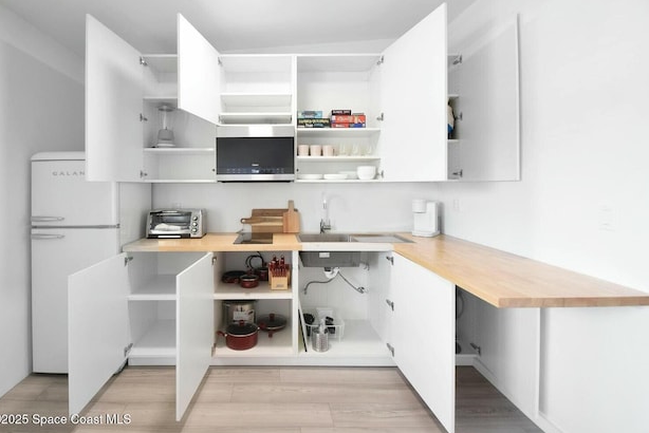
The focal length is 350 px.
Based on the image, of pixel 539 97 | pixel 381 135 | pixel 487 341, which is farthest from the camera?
pixel 381 135

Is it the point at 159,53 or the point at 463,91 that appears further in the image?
the point at 159,53

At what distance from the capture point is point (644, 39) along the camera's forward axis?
1.20m

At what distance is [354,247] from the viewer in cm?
229

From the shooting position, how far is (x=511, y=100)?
1.85 m

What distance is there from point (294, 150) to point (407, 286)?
48.6 inches

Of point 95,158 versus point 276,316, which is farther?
point 276,316

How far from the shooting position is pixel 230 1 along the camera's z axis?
2128 mm

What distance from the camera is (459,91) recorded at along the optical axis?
92.2 inches

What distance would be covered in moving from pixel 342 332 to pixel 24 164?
7.69 ft

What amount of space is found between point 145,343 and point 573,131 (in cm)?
281

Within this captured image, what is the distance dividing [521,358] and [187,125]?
9.16 ft

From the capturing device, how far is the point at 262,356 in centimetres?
235

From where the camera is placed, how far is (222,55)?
2.52 meters

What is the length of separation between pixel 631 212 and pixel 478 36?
1.46 meters

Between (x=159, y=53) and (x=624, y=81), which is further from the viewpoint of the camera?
(x=159, y=53)

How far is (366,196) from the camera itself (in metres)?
2.93

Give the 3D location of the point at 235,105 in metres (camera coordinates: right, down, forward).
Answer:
(-0.70, -0.88, 2.79)

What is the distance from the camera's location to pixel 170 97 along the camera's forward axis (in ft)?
8.14

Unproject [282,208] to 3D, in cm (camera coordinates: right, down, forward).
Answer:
(-34, -7, 291)

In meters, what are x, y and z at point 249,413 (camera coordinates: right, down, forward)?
(-0.40, 1.05, 1.91)

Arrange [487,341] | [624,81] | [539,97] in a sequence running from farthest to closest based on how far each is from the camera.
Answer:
[487,341] → [539,97] → [624,81]

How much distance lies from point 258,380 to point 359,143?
191 cm
